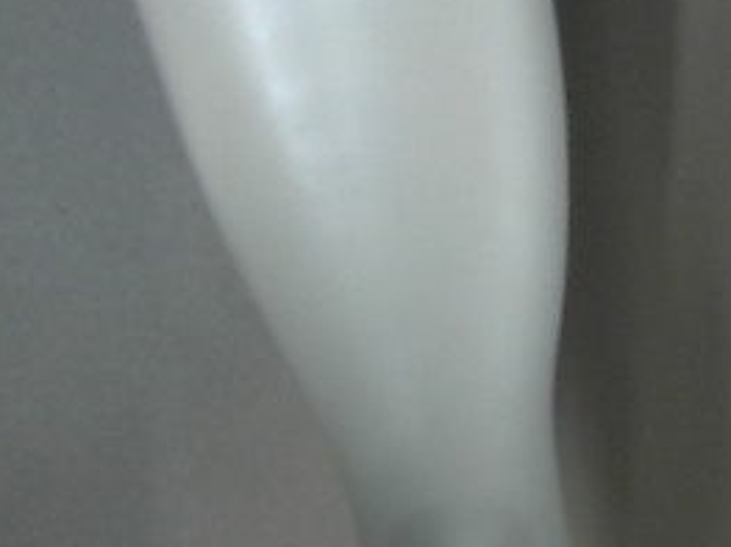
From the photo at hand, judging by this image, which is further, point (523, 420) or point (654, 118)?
point (654, 118)

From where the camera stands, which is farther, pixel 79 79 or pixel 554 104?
pixel 79 79

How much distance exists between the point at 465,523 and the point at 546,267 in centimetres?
2.9

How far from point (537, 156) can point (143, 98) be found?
0.07 meters

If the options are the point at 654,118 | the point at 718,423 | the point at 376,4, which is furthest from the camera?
the point at 718,423

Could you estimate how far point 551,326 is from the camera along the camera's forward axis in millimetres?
135

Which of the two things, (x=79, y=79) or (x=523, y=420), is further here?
(x=79, y=79)

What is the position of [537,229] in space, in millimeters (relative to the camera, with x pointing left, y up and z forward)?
(-17, 4, 127)

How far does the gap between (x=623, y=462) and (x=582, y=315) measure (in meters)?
0.03

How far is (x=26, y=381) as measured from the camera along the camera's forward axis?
19.7cm

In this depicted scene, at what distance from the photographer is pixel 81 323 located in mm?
192

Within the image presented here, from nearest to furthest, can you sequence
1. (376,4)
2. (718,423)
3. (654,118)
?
(376,4), (654,118), (718,423)

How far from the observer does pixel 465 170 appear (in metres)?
0.12

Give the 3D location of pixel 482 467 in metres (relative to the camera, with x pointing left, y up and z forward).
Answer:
(-0.012, -0.021, 0.134)

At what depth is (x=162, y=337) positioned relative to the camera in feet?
0.63

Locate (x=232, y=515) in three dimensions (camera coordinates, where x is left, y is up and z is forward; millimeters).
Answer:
(21, -38, 206)

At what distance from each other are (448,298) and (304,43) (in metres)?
0.03

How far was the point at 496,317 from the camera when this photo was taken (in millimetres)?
128

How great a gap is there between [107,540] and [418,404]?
9.4 cm

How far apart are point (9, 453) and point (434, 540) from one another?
0.09m

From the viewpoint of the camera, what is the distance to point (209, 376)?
195 millimetres

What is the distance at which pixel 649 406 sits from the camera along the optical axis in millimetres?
196

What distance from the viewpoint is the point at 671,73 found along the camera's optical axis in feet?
0.57
